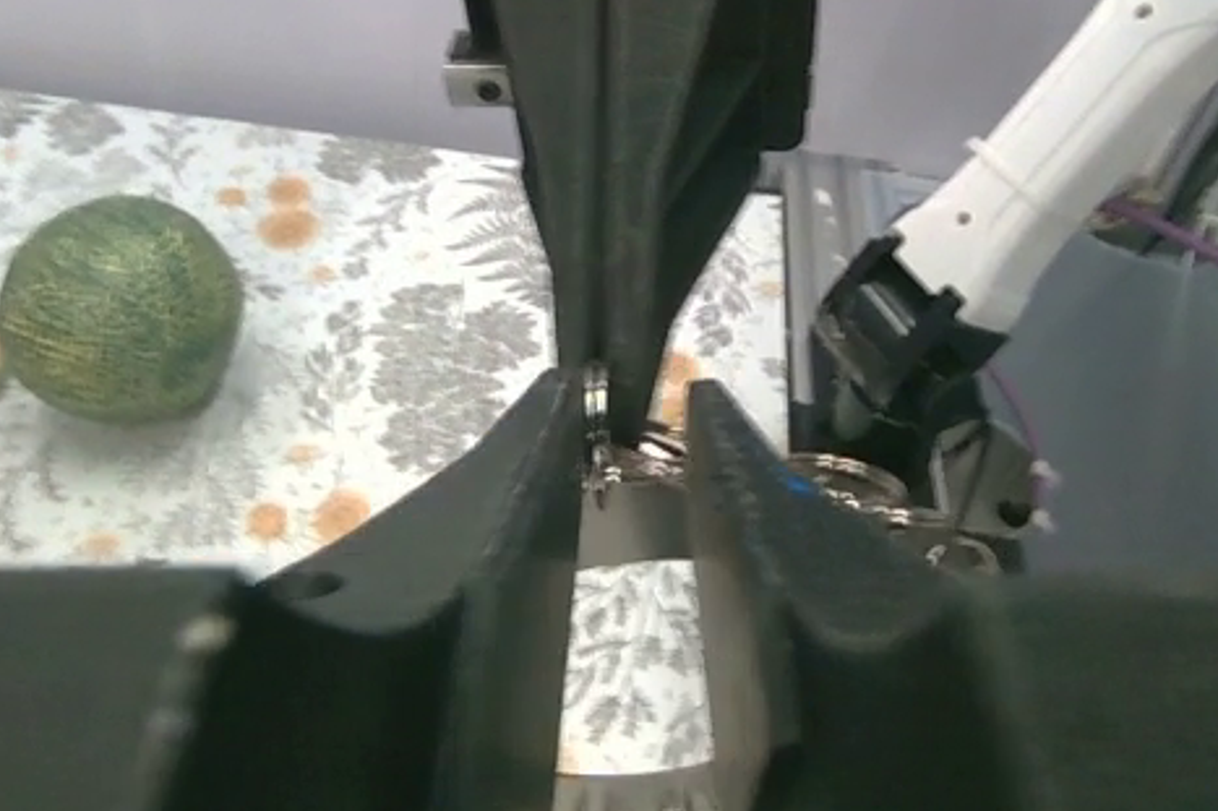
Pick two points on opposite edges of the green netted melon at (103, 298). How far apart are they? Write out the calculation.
True size ≈ 11.3 cm
Edges: (100, 199), (107, 421)
Apparent size = √((107 - 100)² + (421 - 199)²) = 222 px
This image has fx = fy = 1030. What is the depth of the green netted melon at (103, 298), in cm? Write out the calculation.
Distance from the camera = focal length · true size / apparent size = 1030 · 11.3 / 222 = 52.4 cm
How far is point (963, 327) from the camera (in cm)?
49.8
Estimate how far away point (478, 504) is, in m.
0.094
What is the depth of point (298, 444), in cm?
57.6
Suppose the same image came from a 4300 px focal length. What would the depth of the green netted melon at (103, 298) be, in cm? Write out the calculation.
Distance from the camera = focal length · true size / apparent size = 4300 · 11.3 / 222 = 218.9 cm
